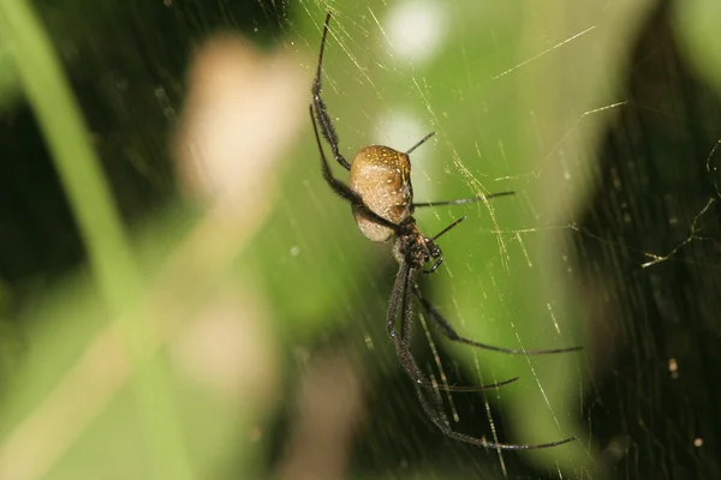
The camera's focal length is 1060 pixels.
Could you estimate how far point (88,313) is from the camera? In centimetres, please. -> Depth: 17.4 centimetres.
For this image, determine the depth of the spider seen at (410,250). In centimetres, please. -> Close to 17.3 centimetres.
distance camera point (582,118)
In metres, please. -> It's roughly 0.143 metres from the lens.
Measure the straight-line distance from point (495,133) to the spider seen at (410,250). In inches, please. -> About 1.4 inches.
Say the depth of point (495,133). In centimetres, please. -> 14.3 centimetres from the camera.
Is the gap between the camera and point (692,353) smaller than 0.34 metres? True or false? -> True.
